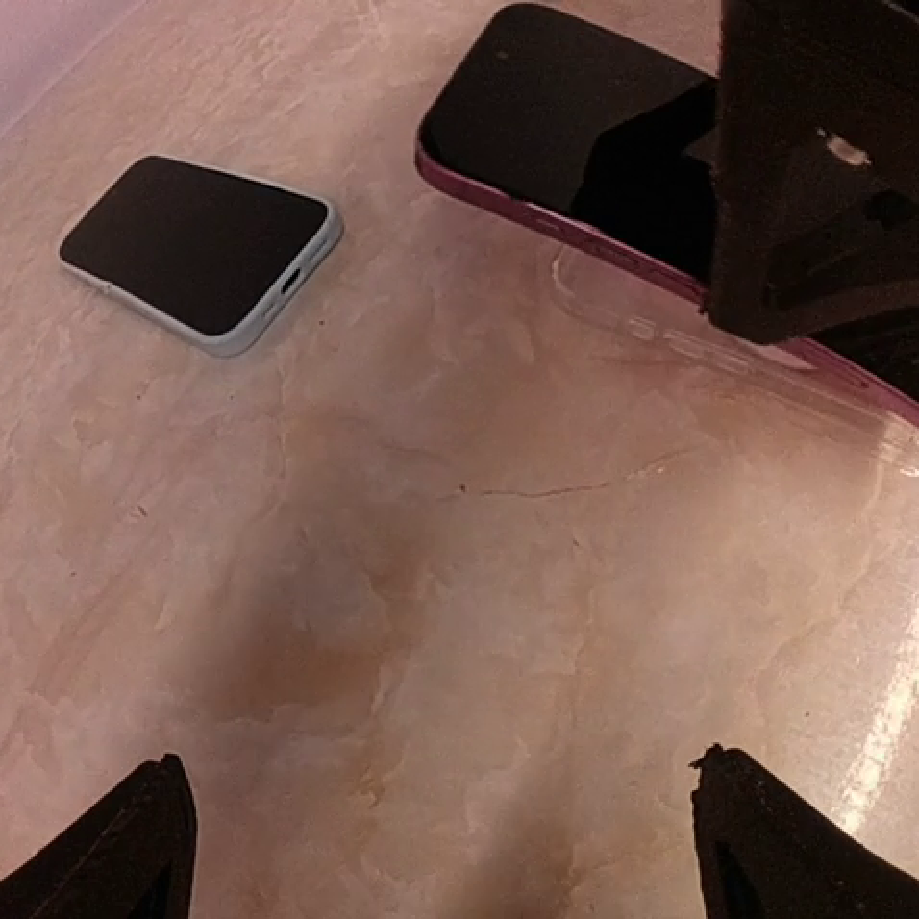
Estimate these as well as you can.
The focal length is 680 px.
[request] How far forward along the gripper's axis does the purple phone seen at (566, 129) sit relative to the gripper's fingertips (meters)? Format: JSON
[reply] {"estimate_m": 0.090}
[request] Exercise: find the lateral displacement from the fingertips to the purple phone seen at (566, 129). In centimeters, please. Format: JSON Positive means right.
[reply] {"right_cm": 2.8}
